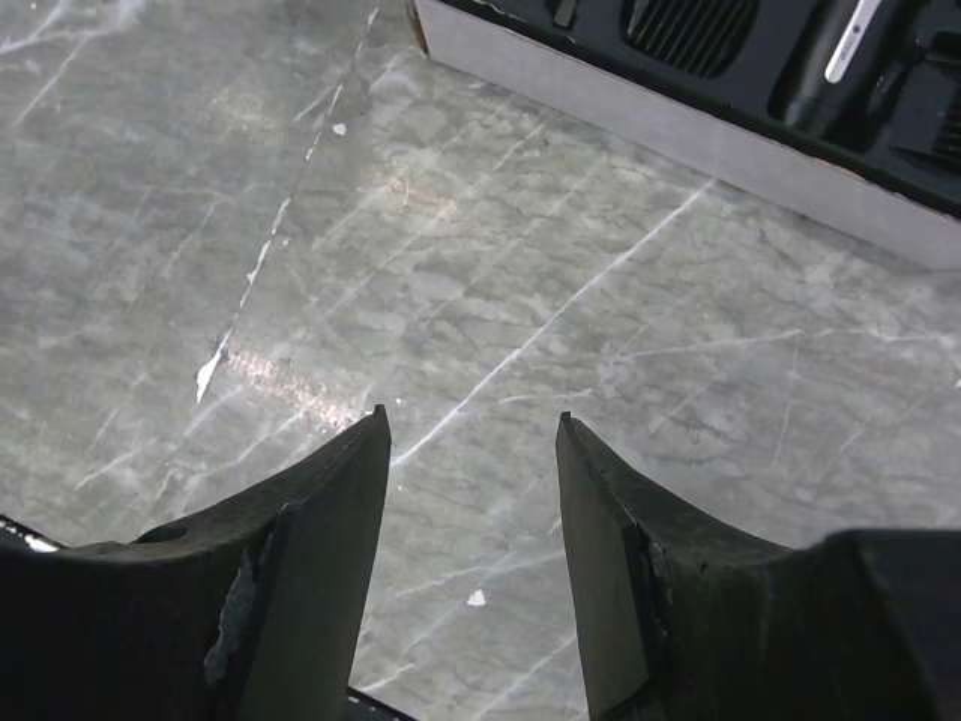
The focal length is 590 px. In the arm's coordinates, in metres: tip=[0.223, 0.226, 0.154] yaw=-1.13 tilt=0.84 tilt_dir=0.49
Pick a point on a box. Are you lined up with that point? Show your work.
Box: at (701, 111)
Going straight down, the gripper lands at: (500, 384)
Gap right in the image ~ 0.082 m
Gap up in the image ~ 0.112 m
Image right, in the arm's axes = (cos(yaw), sin(yaw)) = (cos(-1.13), sin(-1.13)) = (0.427, -0.904)
Image up, in the arm's axes = (-sin(yaw), cos(yaw)) = (0.904, 0.427)
Move = gap right * image right + gap up * image up = 0.082 * (0.427, -0.904) + 0.112 * (0.904, 0.427) = (0.136, -0.026) m
Target = tip + move = (0.223, 0.226) + (0.136, -0.026) = (0.359, 0.200) m
Length of the move = sqrt(0.136**2 + (-0.026)**2) = 0.138 m
Lined up (within 0.02 m)? 0.138 >= 0.02, so no
